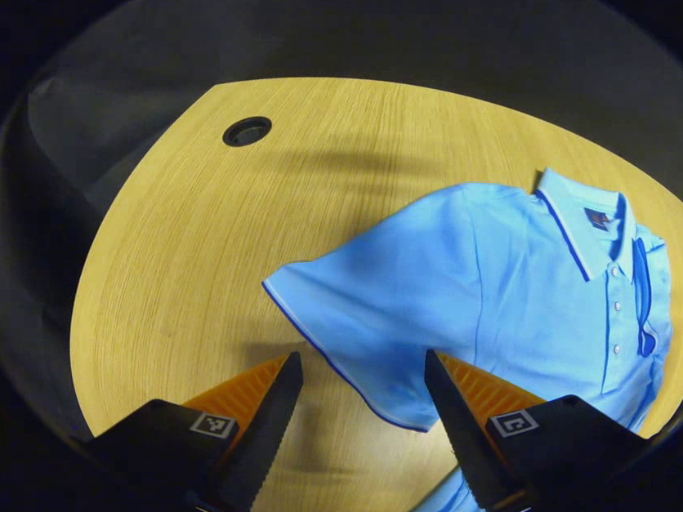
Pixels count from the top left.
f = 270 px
If you measured straight from the spot at pixel x=439, y=340 to the light wooden table at pixel x=184, y=276 with a ruler, what would you get? -> 19.1 centimeters
Depth estimate for the light wooden table at pixel x=184, y=276, please. -> 17.7 centimeters
depth from camera for the spot at pixel x=439, y=340 -> 14.9 centimeters
does the spot at pixel x=546, y=132 sit closer to the lens than the spot at pixel x=204, y=380 does
Reply YES or NO. -> NO
